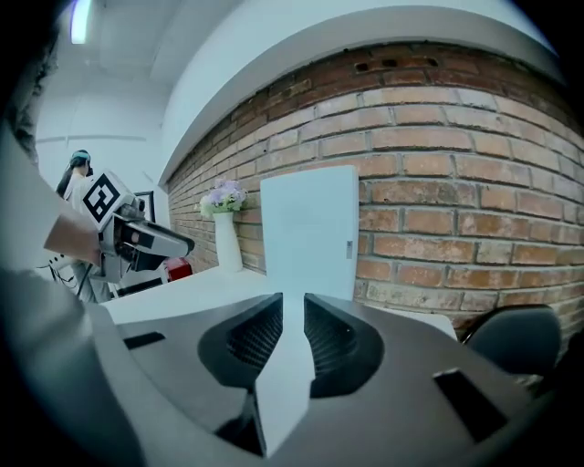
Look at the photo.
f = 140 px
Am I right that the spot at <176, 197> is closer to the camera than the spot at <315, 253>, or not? No.
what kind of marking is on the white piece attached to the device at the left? it has a black and white square marker pattern, like a fiducial tag.
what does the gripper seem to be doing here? maybe reaching toward the white panel
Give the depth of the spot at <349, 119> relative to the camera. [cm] 27.7 centimeters.
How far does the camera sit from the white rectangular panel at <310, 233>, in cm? 30.5 centimeters.
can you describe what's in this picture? a gripper's black fingers point at a white table with an upright white panel and a vase of flowers against a brick wall, with another gripper-like device and a person off to the left.
